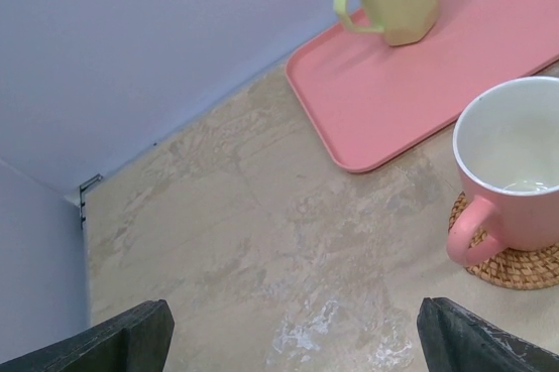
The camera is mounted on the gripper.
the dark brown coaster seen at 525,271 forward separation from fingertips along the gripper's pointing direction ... 10.9 centimeters
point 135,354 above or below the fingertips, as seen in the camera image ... Below
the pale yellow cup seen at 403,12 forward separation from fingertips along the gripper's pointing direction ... 37.2 centimeters
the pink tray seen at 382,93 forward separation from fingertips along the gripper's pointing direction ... 33.2 centimeters
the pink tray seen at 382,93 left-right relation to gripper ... Right
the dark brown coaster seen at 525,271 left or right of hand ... Right
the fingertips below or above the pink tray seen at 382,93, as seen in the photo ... Below
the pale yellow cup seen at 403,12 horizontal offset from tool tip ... Right 9.1 centimeters
